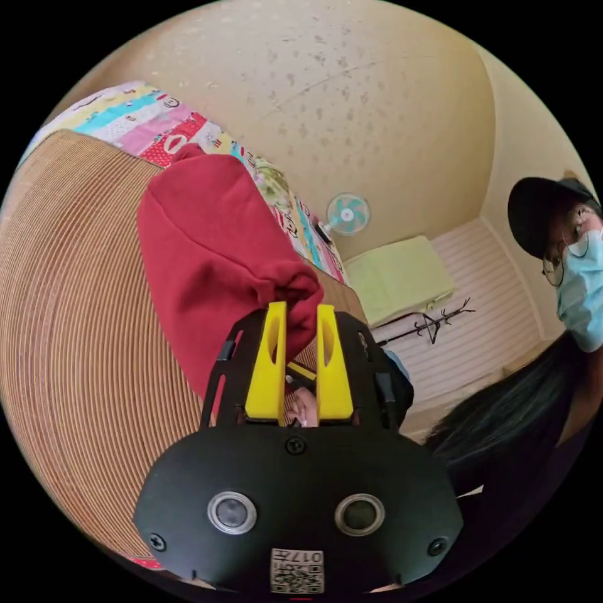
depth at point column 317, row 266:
973mm.
